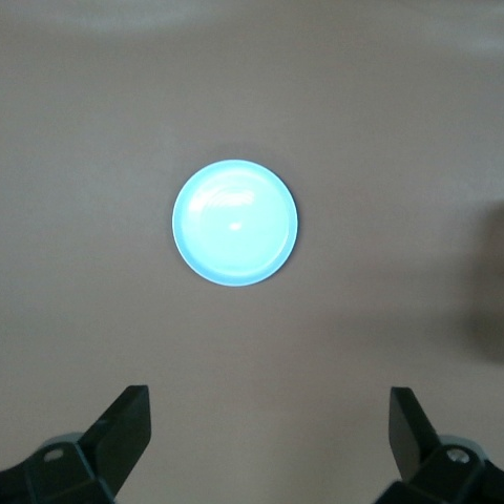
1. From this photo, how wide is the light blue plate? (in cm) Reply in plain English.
Just about 18.5 centimeters.
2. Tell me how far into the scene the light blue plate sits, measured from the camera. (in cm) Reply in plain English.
Maybe 61.1 centimeters.
